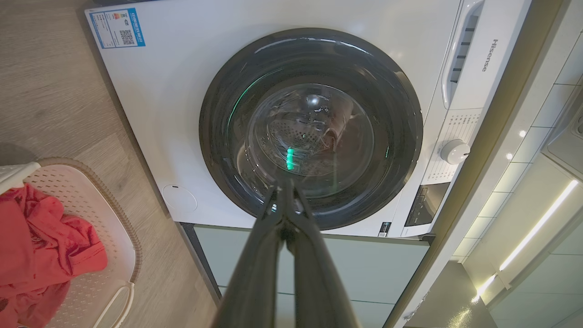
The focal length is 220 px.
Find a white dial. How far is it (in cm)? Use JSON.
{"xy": [454, 151], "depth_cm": 47.7}
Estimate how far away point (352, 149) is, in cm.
51.8
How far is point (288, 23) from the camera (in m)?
0.38
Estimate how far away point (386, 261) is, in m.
0.74
